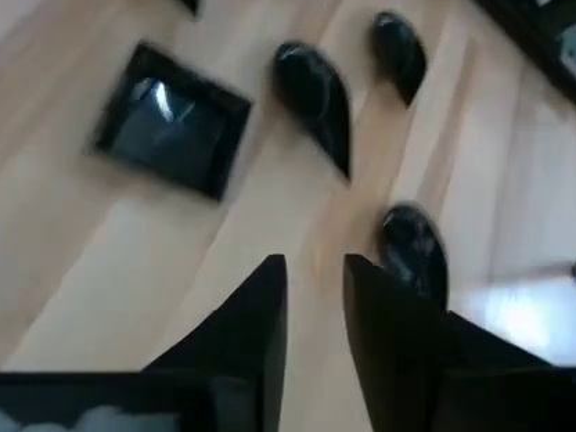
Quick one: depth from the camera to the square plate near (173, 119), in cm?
roughly 21.0 centimeters
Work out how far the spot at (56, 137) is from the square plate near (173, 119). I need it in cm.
roughly 5.1 centimeters
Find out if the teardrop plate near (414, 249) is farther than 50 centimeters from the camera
no
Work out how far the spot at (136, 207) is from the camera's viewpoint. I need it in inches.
roughly 7.8 inches
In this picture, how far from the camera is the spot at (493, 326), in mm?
roughly 302 millimeters
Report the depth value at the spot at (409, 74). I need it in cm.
roughly 30.2 centimeters
